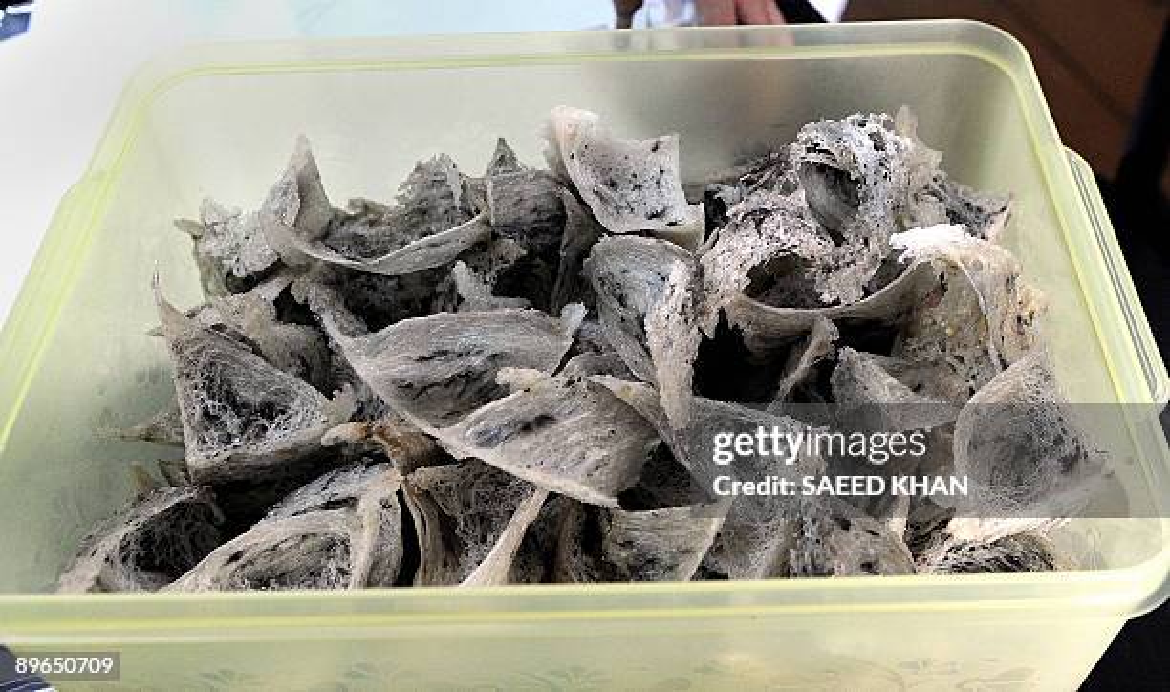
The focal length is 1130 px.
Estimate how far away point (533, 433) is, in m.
0.354
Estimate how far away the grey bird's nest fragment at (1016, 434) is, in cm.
35.9
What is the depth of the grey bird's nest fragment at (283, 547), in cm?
36.0
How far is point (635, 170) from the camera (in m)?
0.447
